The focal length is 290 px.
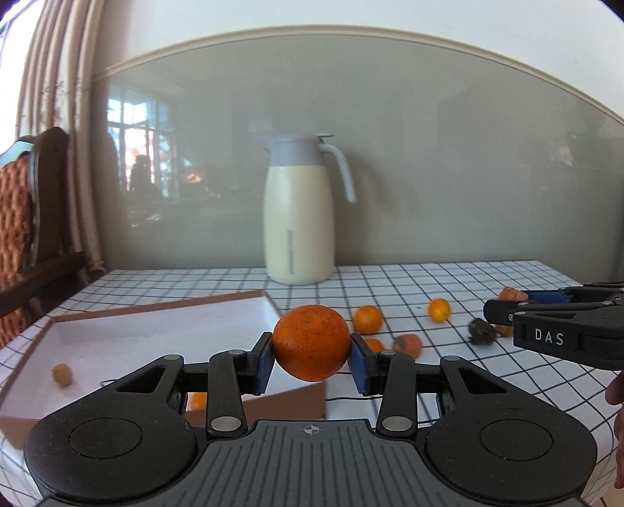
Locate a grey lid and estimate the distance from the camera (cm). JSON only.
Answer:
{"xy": [296, 151], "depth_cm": 47.7}

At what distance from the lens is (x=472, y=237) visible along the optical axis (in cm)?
65.7

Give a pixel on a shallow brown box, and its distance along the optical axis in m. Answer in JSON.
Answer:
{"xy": [129, 335], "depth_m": 0.342}

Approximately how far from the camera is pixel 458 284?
51.9 centimetres

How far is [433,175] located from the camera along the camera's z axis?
2.017 feet

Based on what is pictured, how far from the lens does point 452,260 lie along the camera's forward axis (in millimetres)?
677

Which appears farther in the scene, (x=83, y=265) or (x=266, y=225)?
(x=83, y=265)

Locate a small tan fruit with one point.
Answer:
(62, 374)

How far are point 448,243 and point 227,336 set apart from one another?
557 millimetres

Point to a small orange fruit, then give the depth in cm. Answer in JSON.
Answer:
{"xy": [198, 400], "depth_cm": 21.7}

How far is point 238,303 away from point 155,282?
282 mm

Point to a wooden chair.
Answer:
(27,218)

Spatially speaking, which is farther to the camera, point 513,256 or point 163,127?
point 513,256

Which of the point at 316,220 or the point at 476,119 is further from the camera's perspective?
the point at 476,119

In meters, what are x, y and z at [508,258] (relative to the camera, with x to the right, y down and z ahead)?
(0.542, -0.031, 0.676)

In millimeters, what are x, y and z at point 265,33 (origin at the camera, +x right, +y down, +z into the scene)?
(-108, -548, 506)

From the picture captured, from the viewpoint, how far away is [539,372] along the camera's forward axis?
0.828 ft

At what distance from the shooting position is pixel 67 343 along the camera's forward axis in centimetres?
30.2

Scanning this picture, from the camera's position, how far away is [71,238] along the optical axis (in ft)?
1.897

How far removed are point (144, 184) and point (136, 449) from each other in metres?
0.725

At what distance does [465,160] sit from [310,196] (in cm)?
41.0

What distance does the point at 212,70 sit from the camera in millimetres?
535
